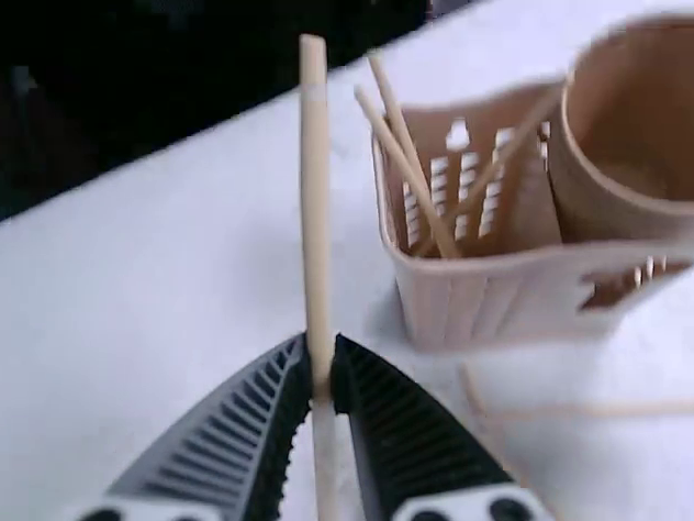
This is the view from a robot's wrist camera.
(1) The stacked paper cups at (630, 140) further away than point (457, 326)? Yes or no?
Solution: No
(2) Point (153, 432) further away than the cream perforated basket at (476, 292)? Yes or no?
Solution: Yes
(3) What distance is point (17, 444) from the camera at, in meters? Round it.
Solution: ~0.35 m
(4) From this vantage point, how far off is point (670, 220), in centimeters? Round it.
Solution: ~17 cm
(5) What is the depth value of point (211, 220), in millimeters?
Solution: ~396 mm
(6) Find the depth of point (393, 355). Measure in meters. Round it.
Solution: ~0.34 m
